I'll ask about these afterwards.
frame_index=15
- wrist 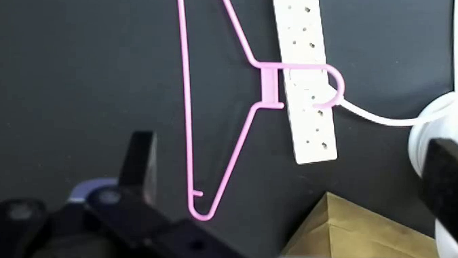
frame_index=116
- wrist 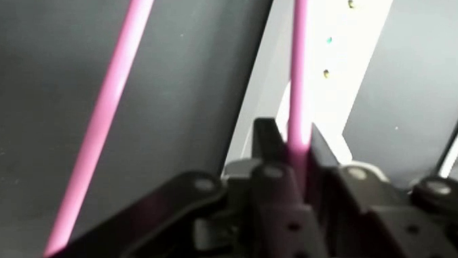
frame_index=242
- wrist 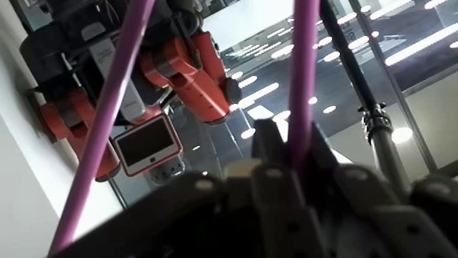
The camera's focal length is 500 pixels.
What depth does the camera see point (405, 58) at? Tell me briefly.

The z-distance from the camera to point (405, 58) is 362.2 cm.

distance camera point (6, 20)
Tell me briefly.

The camera depth at point (6, 20) is 237.0 cm.

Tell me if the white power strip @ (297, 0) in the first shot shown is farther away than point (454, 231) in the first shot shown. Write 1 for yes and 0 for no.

1

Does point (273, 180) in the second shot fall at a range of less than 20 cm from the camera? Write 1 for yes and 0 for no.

1

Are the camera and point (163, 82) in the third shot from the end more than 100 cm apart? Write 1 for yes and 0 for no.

0

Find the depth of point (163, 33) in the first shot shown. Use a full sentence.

Relative to the camera, point (163, 33) in the first shot shown sits at a depth of 61.4 cm.

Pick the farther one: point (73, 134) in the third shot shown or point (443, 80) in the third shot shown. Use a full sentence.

Between point (73, 134) in the third shot shown and point (443, 80) in the third shot shown, the greater distance from the camera belongs to point (443, 80) in the third shot shown.

